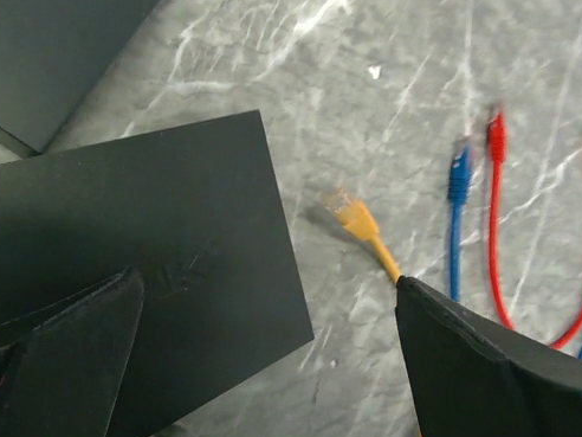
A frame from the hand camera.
**Question:** Does pixel (37, 282) lie beyond 6 cm of the camera?
A) Yes B) No
**Answer:** A) Yes

**Question:** what's the real distance pixel (509, 393) to pixel (498, 60)
A) 31.5 cm B) 59.7 cm
**Answer:** A) 31.5 cm

**Question:** What's the depth to pixel (238, 264)?
A) 28.3 cm B) 17.2 cm
**Answer:** B) 17.2 cm

**Question:** Length of the straight line joining pixel (58, 223) and pixel (37, 282)?
A) 15.6 cm B) 7.5 cm C) 1.8 cm D) 3.6 cm
**Answer:** C) 1.8 cm

**Question:** distance from pixel (238, 264) to pixel (566, 259)?
A) 60.9 cm B) 34.7 cm C) 106.8 cm D) 187.2 cm
**Answer:** B) 34.7 cm

**Question:** Depth-wise, which is further back, pixel (509, 393) or pixel (58, 223)?
A) pixel (58, 223) B) pixel (509, 393)
**Answer:** A) pixel (58, 223)

**Question:** What's the distance to pixel (566, 259) from the camera position?
A) 40.3 cm B) 156.4 cm C) 308.4 cm D) 79.4 cm
**Answer:** A) 40.3 cm

**Question:** What's the depth of pixel (498, 60) in this frame?
A) 66.2 cm B) 33.3 cm C) 16.8 cm
**Answer:** B) 33.3 cm

